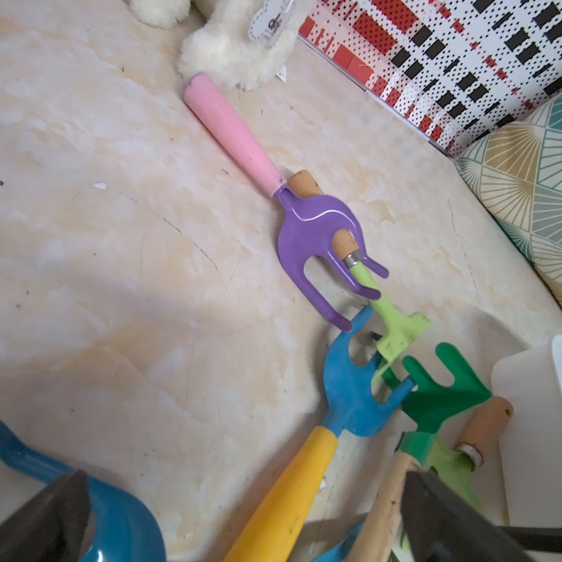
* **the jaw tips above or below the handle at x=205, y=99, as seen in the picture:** below
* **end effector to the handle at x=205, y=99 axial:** 230 mm
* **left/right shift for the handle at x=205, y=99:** 28 mm left
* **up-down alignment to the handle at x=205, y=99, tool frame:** 98 mm up
